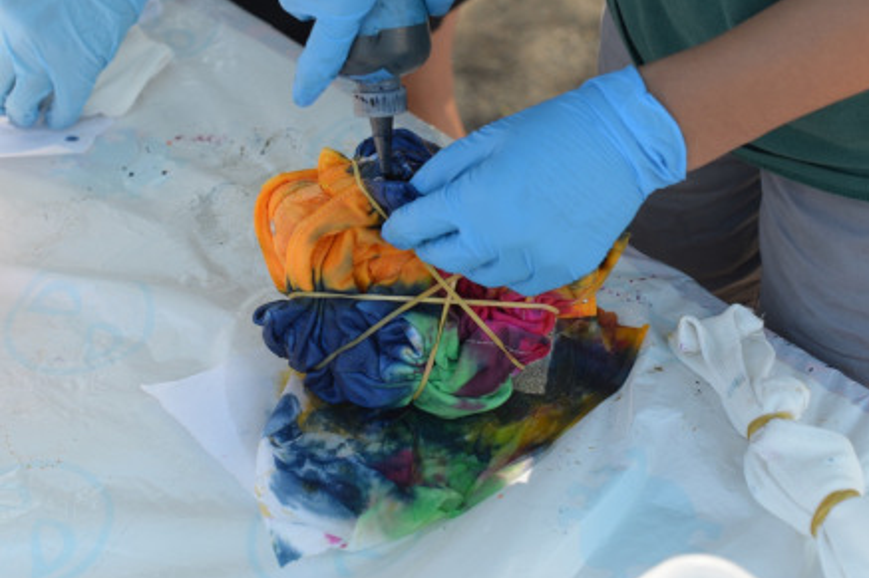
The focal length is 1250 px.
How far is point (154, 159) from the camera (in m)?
0.96
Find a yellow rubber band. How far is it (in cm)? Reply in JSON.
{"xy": [428, 300], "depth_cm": 75.2}
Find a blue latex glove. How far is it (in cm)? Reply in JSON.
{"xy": [543, 185], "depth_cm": 70.4}
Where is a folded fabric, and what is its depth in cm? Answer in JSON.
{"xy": [420, 449], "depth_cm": 75.1}
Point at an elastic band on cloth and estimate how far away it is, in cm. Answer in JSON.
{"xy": [422, 300], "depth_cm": 75.2}
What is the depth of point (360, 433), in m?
0.75
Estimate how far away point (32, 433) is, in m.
0.77
